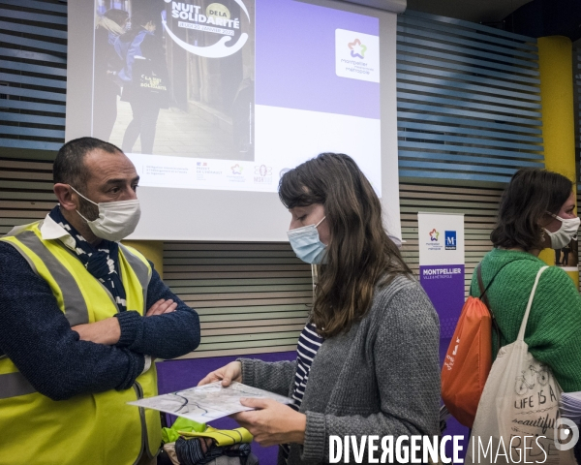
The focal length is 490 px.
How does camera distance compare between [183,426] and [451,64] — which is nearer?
[183,426]

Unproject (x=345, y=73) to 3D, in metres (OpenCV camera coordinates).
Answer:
(0.50, -1.45, 4.44)

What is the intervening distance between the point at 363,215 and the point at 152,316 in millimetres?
894

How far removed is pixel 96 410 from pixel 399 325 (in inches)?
39.1

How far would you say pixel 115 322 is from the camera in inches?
63.8

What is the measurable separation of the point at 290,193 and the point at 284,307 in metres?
3.66

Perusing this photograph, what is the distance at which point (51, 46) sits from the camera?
3.88 m

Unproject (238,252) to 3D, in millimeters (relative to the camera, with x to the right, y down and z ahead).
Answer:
(-504, 193, 4742)

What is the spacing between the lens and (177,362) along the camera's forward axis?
428cm

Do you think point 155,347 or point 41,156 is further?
point 41,156

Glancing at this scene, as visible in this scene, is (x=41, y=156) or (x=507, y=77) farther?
(x=507, y=77)

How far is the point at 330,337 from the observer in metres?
1.32

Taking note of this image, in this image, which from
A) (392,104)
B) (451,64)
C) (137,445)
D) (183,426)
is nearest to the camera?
(137,445)

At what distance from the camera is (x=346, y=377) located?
1.22 metres

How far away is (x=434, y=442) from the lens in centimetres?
119

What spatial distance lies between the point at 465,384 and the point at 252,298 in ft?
10.4

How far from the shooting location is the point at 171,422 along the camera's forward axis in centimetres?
309

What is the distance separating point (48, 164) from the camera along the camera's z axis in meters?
4.05

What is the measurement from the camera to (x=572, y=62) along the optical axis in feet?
20.9

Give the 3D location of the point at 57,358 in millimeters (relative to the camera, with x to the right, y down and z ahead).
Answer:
(-693, 376, 1450)

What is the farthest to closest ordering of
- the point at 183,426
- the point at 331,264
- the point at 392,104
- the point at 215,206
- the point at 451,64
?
1. the point at 451,64
2. the point at 392,104
3. the point at 215,206
4. the point at 183,426
5. the point at 331,264

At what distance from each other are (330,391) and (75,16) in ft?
11.3

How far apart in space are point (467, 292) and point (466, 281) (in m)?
0.13
